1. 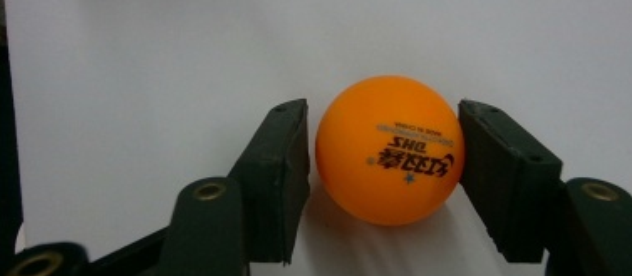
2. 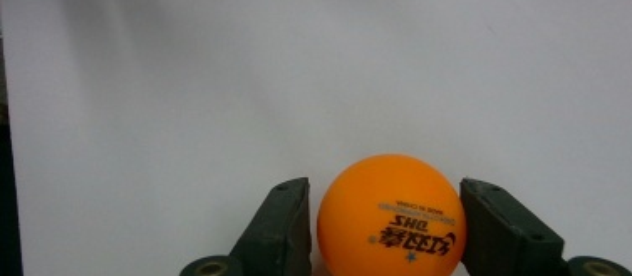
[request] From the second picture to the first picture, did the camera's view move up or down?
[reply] down
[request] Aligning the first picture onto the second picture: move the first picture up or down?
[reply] down
